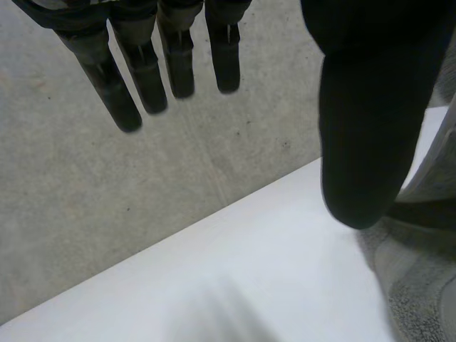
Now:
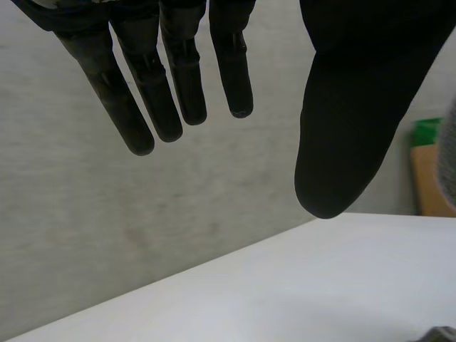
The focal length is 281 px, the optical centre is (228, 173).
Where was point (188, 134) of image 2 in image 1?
[248, 62]
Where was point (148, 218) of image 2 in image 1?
[227, 146]
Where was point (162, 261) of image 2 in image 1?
[245, 180]
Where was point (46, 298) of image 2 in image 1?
[166, 216]
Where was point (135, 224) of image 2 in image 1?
[218, 152]
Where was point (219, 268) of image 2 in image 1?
[296, 180]
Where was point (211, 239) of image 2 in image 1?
[285, 156]
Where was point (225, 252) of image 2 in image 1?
[299, 166]
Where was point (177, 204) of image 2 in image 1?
[250, 130]
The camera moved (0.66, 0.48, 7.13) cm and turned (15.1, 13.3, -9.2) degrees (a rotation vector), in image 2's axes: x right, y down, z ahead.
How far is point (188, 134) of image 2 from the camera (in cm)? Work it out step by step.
Match in image 1: (248, 62)
Lens distortion: small
With the camera's turn undone = (248, 62) rotated by (-15.1, -13.3, 9.2) degrees = (194, 140)
Shift in x = 194 - 188 = 6 px, too small to triangulate
Depth: about 66.3 cm
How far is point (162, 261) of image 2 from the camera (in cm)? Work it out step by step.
Match in image 1: (245, 180)
Lens distortion: small
With the camera's turn undone = (245, 180) rotated by (-15.1, -13.3, 9.2) degrees = (171, 254)
Shift in x = 171 - 162 = 9 px, too small to triangulate
Depth: about 60.7 cm
